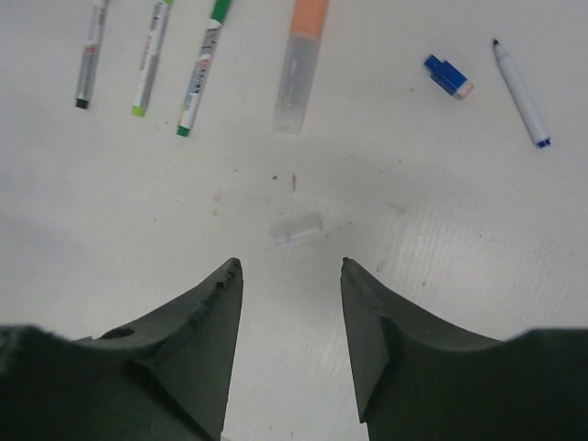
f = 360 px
> What's the sideways correction so the jaws line up with the white marker located at (x=536, y=126)? Use cm. Reply in plain English.
18 centimeters to the right.
> Tell the distance of the fingers tips to the blue cap located at (x=446, y=75). Use cm. Reply in plain English.
About 20 centimeters from the blue cap located at (x=446, y=75).
> How far in front of the end effector tip, along its axis, is the orange-capped highlighter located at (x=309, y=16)? Use cm. Reply in plain English.
Looks like 22 centimeters.
> Does the orange-capped highlighter sit on the left-hand side of the gripper in this picture?
No.
